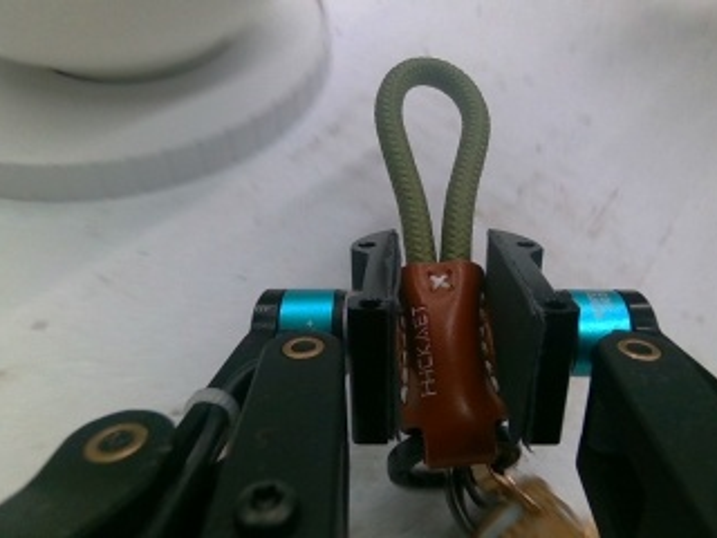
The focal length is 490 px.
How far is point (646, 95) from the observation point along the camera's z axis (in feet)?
0.723

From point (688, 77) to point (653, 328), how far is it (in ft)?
0.726

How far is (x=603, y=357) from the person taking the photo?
6.9 cm

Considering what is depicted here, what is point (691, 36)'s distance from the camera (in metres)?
0.256

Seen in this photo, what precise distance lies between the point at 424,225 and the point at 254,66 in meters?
0.117

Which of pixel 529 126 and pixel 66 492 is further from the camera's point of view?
pixel 529 126

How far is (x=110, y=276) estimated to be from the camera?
0.144 metres

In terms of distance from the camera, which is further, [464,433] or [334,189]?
[334,189]

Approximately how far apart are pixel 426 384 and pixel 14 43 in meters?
0.147

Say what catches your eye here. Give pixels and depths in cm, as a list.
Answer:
- keychain (442, 357): 9.0 cm

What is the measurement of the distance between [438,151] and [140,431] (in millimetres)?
151

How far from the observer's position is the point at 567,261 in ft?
0.519

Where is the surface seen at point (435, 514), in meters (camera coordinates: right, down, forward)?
(0.016, 0.050, 0.097)

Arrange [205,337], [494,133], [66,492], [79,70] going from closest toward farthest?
[66,492] < [205,337] < [79,70] < [494,133]

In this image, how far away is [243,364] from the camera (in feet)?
0.257

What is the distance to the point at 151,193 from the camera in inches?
6.39

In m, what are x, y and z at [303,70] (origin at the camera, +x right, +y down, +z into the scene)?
(-0.021, -0.076, 0.187)

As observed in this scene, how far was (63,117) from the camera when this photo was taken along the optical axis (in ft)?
0.526
